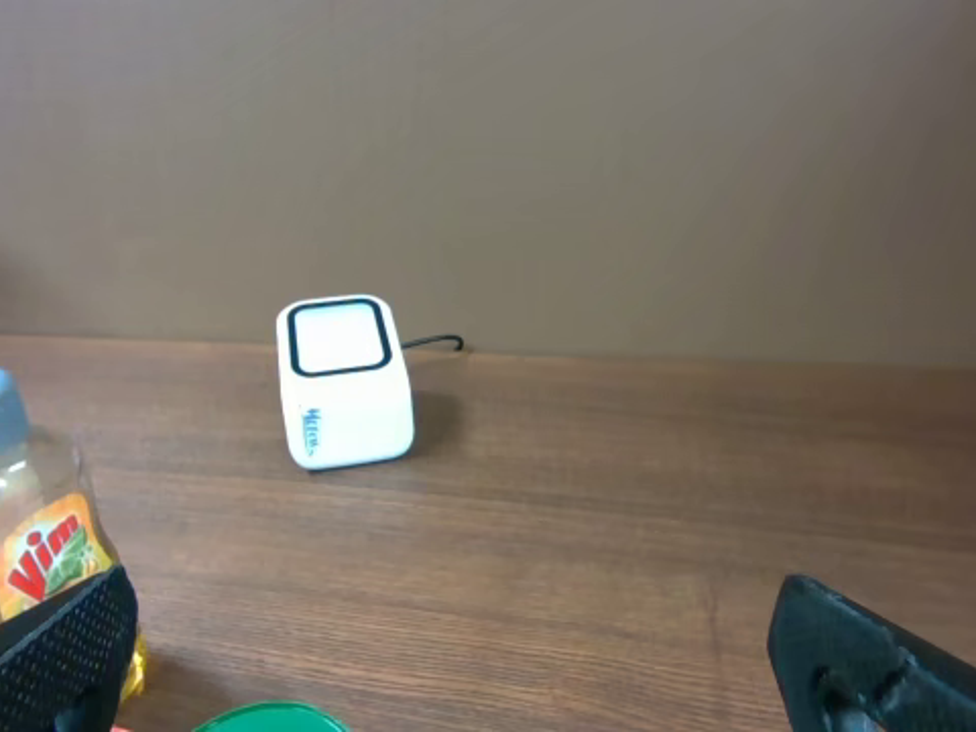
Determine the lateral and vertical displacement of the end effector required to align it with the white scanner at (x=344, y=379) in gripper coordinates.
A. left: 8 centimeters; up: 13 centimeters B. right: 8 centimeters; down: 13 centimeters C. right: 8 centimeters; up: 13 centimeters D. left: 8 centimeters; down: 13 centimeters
D. left: 8 centimeters; down: 13 centimeters
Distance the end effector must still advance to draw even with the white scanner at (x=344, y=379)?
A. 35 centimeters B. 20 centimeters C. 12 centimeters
A. 35 centimeters
